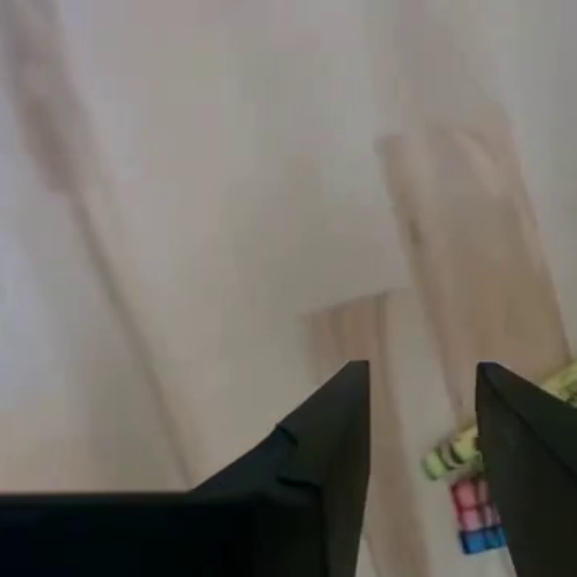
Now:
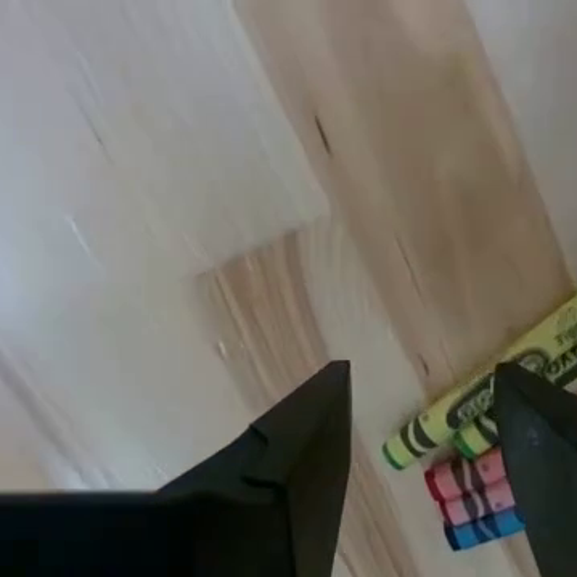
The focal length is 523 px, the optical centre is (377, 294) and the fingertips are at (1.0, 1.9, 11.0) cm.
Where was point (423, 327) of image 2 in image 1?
[463, 373]
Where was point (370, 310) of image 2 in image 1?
[428, 357]
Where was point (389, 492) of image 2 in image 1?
[420, 499]
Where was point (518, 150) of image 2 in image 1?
[542, 260]
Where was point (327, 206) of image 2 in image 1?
[409, 281]
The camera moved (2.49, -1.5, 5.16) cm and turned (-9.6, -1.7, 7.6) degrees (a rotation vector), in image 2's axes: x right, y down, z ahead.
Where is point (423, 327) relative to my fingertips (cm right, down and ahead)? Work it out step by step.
Same point in image 1: (463, 373)
Lens distortion: small
Corrected for the turn = (463, 373) rotated by (9.6, 1.7, -7.6) degrees = (482, 272)
Shift in x = 482 − 423 = 59 px
Pixels from centre = 482 − 377 = 105 px
Depth = (focal length × move right − pixels from centre × move ahead) ÷ shift = (523 × 2.49 − 105 × 5.16) ÷ 59 = (1302.27 − 541.8) ÷ 59 = 760.47 ÷ 59 = 12.9 cm
Right of the camera = (x − centre x) × depth ÷ focal length = (423 − 377) × 12.9 ÷ 523 = 1.1 cm
Down from the camera = (y − centre y) × depth ÷ focal length = (327 − 294) × 12.9 ÷ 523 = 0.8 cm
From the fingertips = (right, down, depth) − fingertips = (1.1, 0.8, 12.9) − (1.0, 1.9, 11.0) = (0.1, -1.1, 1.9) cm
Between the fingers? no
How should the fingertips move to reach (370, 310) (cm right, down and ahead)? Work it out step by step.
Same point in image 1: (428, 357)
Lens distortion: small
Corrected for the turn = (428, 357) rotated by (9.6, 1.7, -7.6) degrees = (445, 261)
Shift in x = 445 − 370 = 75 px
Pixels from centre = 445 − 377 = 68 px
Depth = (focal length × move right − pixels from centre × move ahead) ÷ shift = (523 × 2.49 − 68 × 5.16) ÷ 75 = (1302.27 − 350.88) ÷ 75 = 951.39 ÷ 75 = 12.7 cm
Right of the camera = (x − centre x) × depth ÷ focal length = (370 − 377) × 12.7 ÷ 523 = -0.2 cm
Down from the camera = (y − centre y) × depth ÷ focal length = (310 − 294) × 12.7 ÷ 523 = 0.4 cm
From the fingertips = (right, down, depth) − fingertips = (-0.2, 0.4, 12.7) − (1.0, 1.9, 11.0) = (-1.2, -1.5, 1.7) cm
Between the fingers? no
